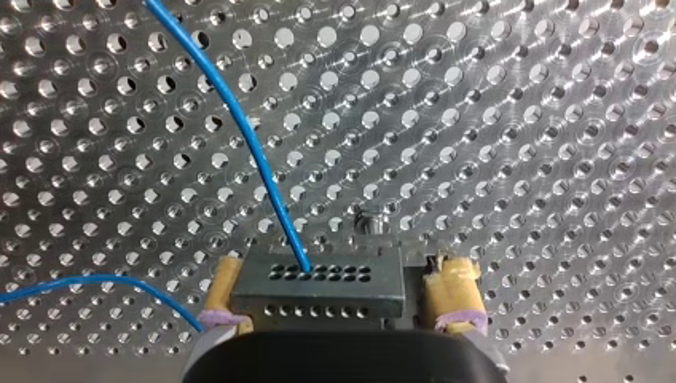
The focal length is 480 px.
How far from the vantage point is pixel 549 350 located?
307mm

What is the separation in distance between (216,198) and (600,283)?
228 mm

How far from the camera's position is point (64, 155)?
257 mm

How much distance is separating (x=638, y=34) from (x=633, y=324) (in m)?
0.175

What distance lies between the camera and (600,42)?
22.4 centimetres

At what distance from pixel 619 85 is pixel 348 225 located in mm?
152

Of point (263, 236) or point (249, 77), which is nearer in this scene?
point (249, 77)

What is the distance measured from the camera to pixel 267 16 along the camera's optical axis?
0.223 m

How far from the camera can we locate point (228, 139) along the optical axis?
0.821 feet

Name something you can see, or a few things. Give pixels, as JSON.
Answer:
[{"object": "cable", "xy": [252, 134]}, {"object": "grey connector block", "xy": [316, 283]}]

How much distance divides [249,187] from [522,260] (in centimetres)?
16.1

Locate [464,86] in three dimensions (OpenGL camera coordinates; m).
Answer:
(0.061, 0.057, -0.235)

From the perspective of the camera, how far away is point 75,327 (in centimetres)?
31.1

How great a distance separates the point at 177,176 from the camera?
0.260 metres

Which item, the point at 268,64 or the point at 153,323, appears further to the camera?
the point at 153,323

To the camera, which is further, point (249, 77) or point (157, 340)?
point (157, 340)

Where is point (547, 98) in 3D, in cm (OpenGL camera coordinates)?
(10.2, 5.2, -23.6)

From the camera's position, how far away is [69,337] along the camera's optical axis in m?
0.314
